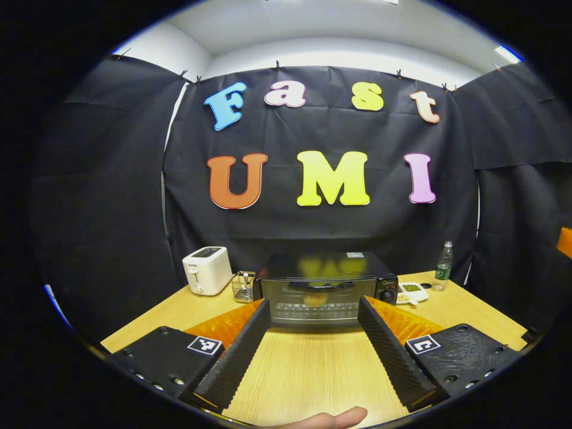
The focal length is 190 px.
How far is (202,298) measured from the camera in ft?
1.801

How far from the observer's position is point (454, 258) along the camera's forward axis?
652mm

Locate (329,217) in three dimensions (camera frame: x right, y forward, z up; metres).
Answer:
(0.190, 0.814, -0.013)

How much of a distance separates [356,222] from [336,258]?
1.167ft

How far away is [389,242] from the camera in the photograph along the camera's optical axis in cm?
76.7

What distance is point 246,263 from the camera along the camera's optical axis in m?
0.856

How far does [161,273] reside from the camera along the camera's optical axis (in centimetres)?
77.7

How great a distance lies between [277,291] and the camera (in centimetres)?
37.7

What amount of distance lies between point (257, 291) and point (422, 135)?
3.513 ft

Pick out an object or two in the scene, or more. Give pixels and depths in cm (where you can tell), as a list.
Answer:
- small wire basket (242,287)
- water bottle (444,265)
- white toaster (207,270): 56.0 cm
- black electric oven (325,286): 35.4 cm

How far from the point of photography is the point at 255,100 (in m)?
0.811

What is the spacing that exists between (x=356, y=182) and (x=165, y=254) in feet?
3.334

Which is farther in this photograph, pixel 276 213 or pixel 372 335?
pixel 276 213

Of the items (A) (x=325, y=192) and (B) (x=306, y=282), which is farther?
(A) (x=325, y=192)

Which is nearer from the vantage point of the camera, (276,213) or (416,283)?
(416,283)

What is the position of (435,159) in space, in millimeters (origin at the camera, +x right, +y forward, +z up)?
(741, 705, 327)

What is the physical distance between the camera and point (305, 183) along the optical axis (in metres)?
0.815

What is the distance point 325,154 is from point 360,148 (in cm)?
17.3
